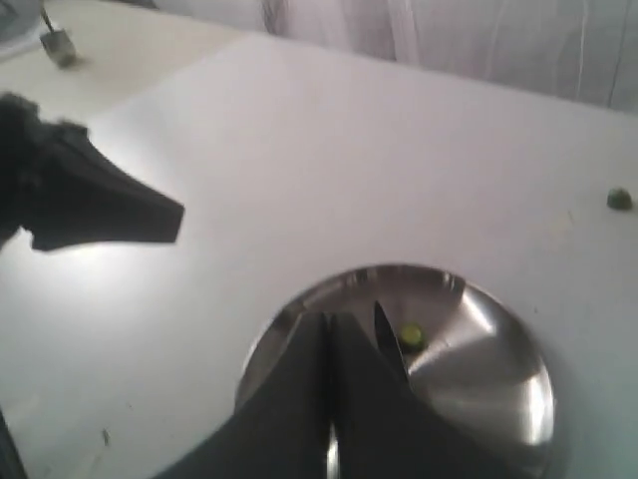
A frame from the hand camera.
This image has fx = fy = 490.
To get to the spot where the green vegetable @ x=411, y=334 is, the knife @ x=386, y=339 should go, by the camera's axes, 2.4 centimetres right, 0.2 centimetres up and 1.0 centimetres forward.
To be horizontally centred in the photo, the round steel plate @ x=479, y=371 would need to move left.
